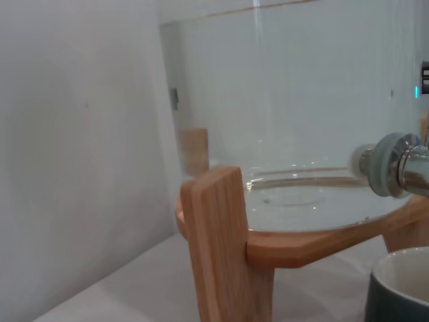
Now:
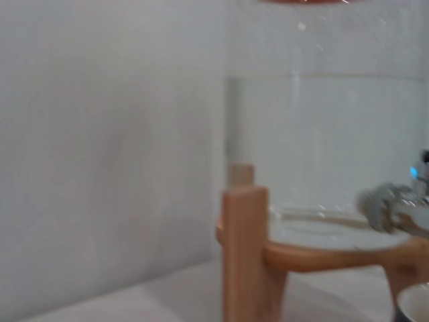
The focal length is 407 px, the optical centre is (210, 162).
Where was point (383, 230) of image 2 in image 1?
[389, 195]
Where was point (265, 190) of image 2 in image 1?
[238, 171]
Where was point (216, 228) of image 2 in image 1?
[176, 216]
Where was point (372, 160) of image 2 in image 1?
[368, 108]
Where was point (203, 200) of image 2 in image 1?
[151, 168]
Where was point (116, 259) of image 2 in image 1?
[60, 261]
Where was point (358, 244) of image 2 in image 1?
[358, 215]
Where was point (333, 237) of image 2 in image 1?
[325, 210]
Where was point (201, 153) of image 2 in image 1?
[139, 115]
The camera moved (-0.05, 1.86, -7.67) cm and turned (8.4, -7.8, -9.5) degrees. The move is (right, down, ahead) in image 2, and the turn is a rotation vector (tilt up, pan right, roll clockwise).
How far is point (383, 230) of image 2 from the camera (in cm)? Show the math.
Match in image 1: (389, 195)
Lens distortion: small
Corrected for the turn = (389, 195) rotated by (-8.4, 7.8, 9.5) degrees = (452, 298)
Disparity in x = 452 - 383 = 69 px
Pixels from centre = 452 - 210 = 242 px
Depth = (focal length * move right - pixels from centre * move ahead) / disparity = (407 * (-0.05) - 242 * (-7.67)) / 69 = (-20.35 - (-1856.14)) / 69 = 1835.79 / 69 = 26.6 cm
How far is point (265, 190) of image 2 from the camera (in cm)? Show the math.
Match in image 1: (238, 171)
Lens distortion: small
Corrected for the turn = (238, 171) rotated by (-8.4, 7.8, 9.5) degrees = (288, 241)
Disparity in y = 241 - 190 = 51 px
Pixels from centre = 241 - 162 = 79 px
Depth = (focal length * move down - pixels from centre * move ahead) / disparity = (407 * 1.86 - 79 * (-7.67)) / 51 = (757.02 - (-605.93)) / 51 = 1362.95 / 51 = 26.7 cm
